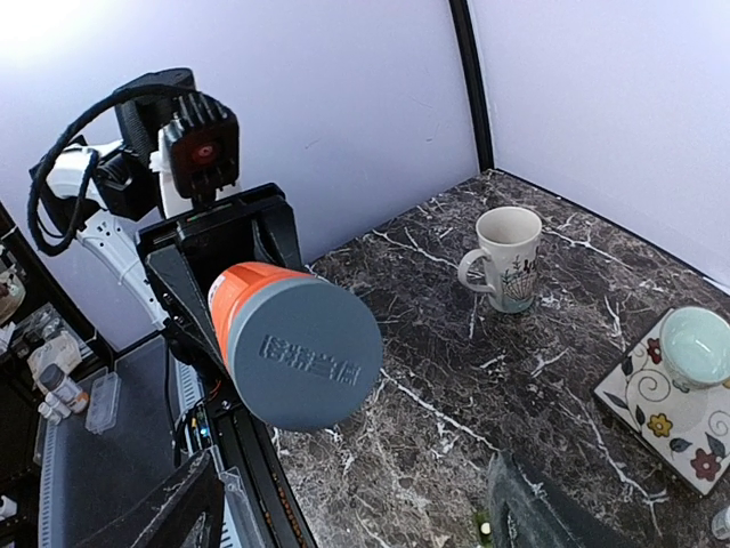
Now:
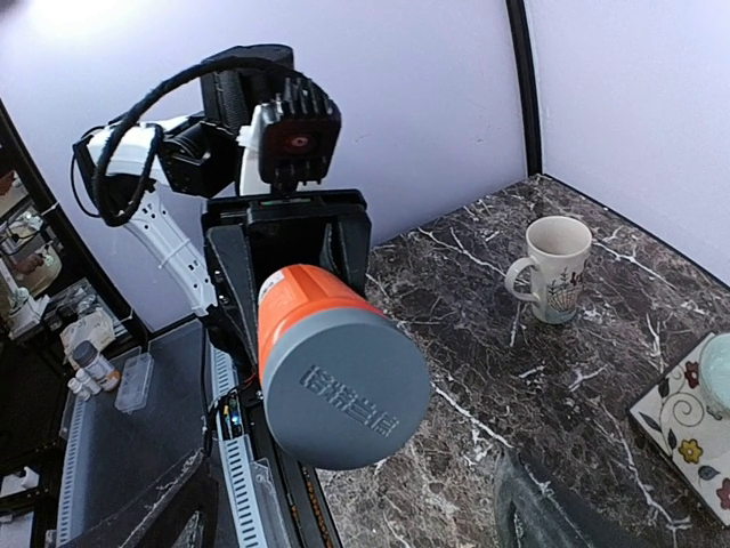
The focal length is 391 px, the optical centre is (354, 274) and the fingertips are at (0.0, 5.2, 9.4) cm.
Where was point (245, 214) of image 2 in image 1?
[176, 233]
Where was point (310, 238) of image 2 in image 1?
[241, 240]
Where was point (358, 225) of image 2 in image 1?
[282, 214]
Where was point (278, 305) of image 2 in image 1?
[225, 300]
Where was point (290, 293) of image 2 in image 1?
[233, 287]
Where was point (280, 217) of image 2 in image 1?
[207, 227]
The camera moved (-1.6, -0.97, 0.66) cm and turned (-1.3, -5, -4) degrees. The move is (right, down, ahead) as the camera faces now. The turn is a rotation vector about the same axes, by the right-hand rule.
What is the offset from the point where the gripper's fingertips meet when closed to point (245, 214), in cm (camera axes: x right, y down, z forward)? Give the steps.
Match in image 1: (176, 233)
Lens distortion: too large to triangulate
Depth by eye ≈ 21.6 cm
Right of the camera ≈ -6.2 cm
Down from the camera ≈ -3.5 cm
Offset = (right, down, depth) − fingertips = (-6.2, -3.5, 21.6) − (0.0, 5.2, 9.4) = (-6.2, -8.7, 12.2) cm
Between the fingers? no
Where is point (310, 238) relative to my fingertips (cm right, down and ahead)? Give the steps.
Match in image 1: (241, 240)
Lens distortion: too large to triangulate
Depth by eye ≈ 22.8 cm
Right of the camera = (x − centre x) × depth ÷ focal length = (310 − 354) × 22.8 ÷ 391 = -2.6 cm
Down from the camera = (y − centre y) × depth ÷ focal length = (238 − 274) × 22.8 ÷ 391 = -2.1 cm
Offset = (right, down, depth) − fingertips = (-2.6, -2.1, 22.8) − (0.0, 5.2, 9.4) = (-2.6, -7.3, 13.4) cm
Between the fingers? no
